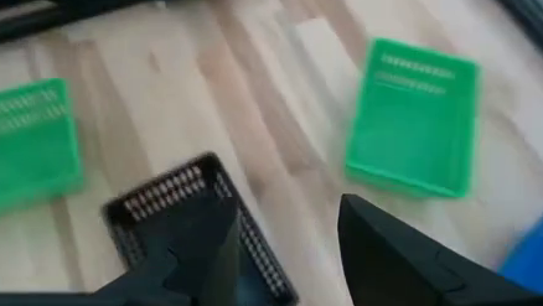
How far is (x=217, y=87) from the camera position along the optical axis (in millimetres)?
469

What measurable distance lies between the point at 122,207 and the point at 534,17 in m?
0.540

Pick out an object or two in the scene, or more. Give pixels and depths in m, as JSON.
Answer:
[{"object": "black basket", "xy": [171, 211], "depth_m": 0.402}]

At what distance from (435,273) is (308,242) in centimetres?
34.1

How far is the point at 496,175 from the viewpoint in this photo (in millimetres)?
439

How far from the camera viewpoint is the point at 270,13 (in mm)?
520

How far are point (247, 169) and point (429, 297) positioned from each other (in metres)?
0.369

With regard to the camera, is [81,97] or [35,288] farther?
[81,97]

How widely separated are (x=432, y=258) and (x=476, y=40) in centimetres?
52.5

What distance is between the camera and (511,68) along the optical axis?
0.498 metres

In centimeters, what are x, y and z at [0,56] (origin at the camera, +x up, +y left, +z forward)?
(12.0, 33.6, 47.4)

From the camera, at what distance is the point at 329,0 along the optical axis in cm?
53.2

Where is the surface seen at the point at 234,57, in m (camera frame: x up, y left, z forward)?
(0.117, 0.045, 0.488)

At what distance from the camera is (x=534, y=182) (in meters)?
0.438

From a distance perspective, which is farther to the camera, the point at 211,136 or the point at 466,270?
the point at 211,136

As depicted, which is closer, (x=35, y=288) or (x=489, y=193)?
(x=35, y=288)

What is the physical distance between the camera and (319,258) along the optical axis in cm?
39.4

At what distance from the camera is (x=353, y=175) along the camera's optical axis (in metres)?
0.410
